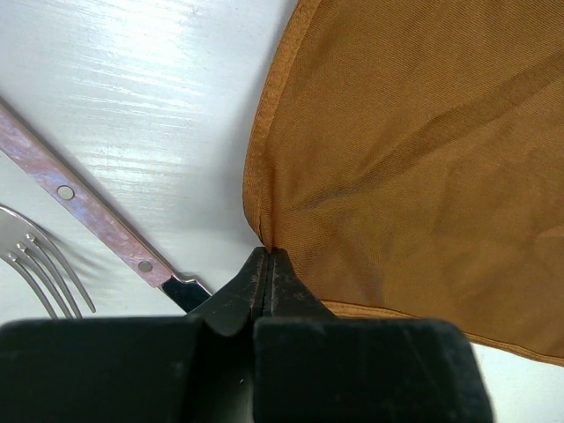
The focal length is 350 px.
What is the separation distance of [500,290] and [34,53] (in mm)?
259

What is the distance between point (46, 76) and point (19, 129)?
22 mm

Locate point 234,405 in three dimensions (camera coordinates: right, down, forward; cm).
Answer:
(-0.9, 3.4, 6.2)

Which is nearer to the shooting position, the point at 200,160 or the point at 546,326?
the point at 200,160

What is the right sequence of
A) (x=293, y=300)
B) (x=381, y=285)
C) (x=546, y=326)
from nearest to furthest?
(x=293, y=300) < (x=381, y=285) < (x=546, y=326)

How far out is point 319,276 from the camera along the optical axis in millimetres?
180

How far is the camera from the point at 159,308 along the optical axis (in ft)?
0.59

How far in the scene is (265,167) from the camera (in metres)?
0.15

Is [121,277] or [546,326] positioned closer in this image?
[121,277]

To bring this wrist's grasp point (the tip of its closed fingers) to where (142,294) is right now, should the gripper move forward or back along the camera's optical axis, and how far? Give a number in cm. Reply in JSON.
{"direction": "forward", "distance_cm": 2.6}

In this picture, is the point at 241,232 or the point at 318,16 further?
the point at 241,232

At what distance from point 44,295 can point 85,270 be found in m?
0.02

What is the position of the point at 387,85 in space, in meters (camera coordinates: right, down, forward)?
(0.043, -0.055, 0.143)

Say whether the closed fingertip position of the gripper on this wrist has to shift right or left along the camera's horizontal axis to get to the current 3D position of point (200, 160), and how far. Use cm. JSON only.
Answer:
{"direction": "left", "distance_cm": 3.0}

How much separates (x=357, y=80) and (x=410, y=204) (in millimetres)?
66

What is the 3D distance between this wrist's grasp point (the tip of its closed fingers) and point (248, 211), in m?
0.02

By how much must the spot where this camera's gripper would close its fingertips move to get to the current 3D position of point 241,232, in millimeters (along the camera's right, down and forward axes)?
(-15, -9, 18)

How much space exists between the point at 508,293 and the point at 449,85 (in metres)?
0.14

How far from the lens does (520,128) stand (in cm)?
16.0

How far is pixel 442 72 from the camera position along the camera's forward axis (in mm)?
144

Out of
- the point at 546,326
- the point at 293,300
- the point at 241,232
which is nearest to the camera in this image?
the point at 293,300

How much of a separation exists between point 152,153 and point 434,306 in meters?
0.18

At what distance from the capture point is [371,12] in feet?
0.43

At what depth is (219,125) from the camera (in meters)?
0.14

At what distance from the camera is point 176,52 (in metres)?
0.13

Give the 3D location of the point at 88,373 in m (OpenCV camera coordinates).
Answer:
(-0.018, 0.014, 0.031)

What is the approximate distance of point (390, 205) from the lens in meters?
0.17
